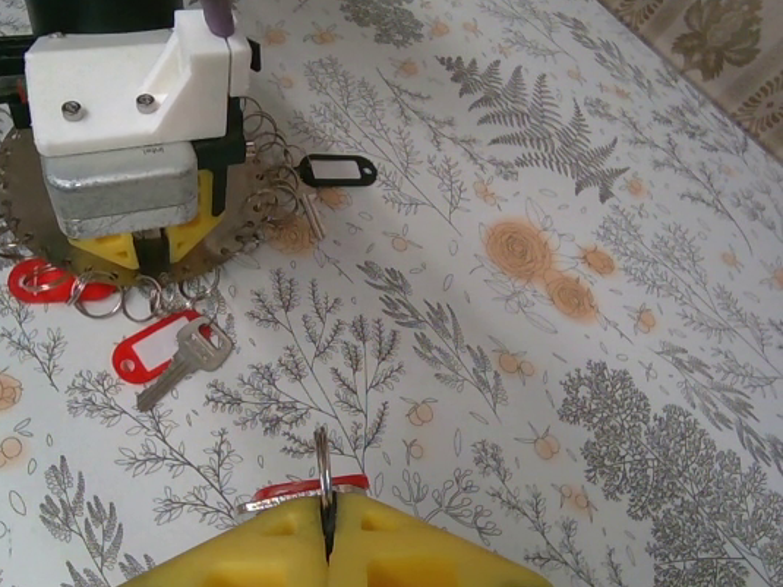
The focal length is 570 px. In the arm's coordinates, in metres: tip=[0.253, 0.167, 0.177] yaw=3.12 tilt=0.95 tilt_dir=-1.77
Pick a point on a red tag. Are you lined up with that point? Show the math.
Red tag: pixel (144, 356)
Going straight down, the gripper lands at: (228, 578)
Gap right in the image: about -0.044 m
Gap up in the image: about 0.095 m
Image right, in the arm's axes = (cos(yaw), sin(yaw)) = (cos(3.12), sin(3.12)) = (-1.000, 0.022)
Image up, in the arm's axes = (-sin(yaw), cos(yaw)) = (-0.022, -1.000)
Move = gap right * image right + gap up * image up = -0.044 * (-1.000, 0.022) + 0.095 * (-0.022, -1.000) = (0.042, -0.096) m
New position = tip + move = (0.253, 0.167) + (0.042, -0.096) = (0.295, 0.071) m
Distance to move = sqrt(0.042^2 + (-0.096)^2) = 0.105 m
Lined up (within 0.02 m)? 0.105 >= 0.02, so no
